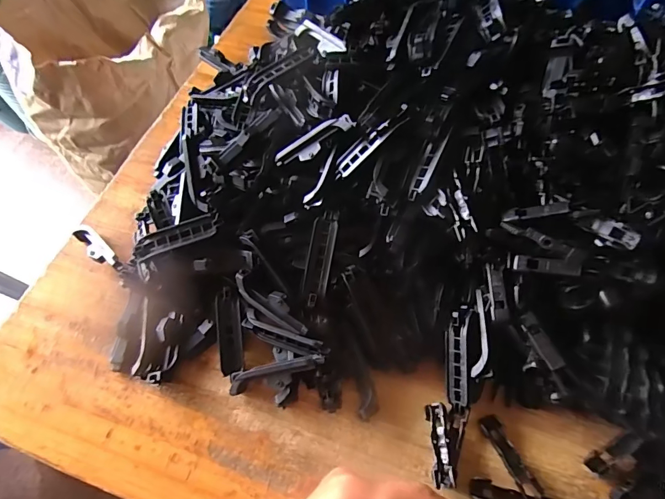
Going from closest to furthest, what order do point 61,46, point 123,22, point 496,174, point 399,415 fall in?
point 496,174, point 399,415, point 61,46, point 123,22

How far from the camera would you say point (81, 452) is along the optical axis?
28.7cm

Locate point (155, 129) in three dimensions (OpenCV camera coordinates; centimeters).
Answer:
(-19.0, -12.8, 43.3)

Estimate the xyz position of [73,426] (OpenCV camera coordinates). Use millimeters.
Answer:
(-193, 132, 295)

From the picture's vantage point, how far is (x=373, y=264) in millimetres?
317

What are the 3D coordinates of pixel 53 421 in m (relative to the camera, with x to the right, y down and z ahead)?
(-0.209, 0.129, 0.297)

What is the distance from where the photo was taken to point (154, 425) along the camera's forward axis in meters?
0.295

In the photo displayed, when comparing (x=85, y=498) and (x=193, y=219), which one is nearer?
(x=193, y=219)

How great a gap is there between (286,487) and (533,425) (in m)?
0.184

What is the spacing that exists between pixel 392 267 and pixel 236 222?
129 millimetres

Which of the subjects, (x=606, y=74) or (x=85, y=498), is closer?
(x=606, y=74)

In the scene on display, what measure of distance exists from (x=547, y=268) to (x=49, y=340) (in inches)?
15.13

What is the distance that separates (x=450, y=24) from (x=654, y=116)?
0.148 metres

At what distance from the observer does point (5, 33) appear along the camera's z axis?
0.633 m

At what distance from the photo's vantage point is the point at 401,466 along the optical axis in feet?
0.944

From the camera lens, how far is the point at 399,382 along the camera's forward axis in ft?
1.039

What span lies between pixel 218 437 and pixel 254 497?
0.156 ft

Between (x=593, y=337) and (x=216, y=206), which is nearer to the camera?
(x=593, y=337)

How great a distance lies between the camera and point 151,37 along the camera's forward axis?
0.669m

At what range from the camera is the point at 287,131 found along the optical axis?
32.6 cm

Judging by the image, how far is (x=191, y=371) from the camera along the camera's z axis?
311 millimetres

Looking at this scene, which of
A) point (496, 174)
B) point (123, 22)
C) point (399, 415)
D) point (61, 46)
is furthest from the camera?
point (123, 22)

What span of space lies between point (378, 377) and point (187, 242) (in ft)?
0.599
